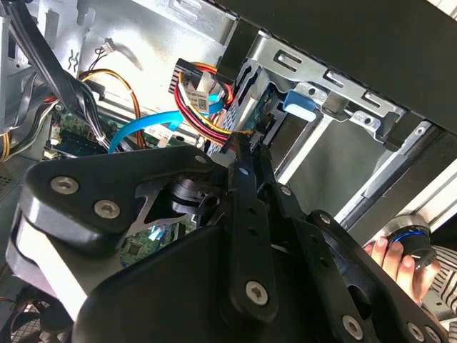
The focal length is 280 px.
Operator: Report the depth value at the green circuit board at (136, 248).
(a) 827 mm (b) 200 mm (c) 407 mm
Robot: c
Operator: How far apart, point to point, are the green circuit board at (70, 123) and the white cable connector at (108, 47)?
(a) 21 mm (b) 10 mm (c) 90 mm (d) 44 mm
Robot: c
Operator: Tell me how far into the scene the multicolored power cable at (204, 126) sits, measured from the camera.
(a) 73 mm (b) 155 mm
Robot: b
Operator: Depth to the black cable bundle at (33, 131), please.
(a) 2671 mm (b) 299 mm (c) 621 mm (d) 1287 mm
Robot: b
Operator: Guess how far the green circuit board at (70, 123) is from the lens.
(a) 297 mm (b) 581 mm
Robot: a
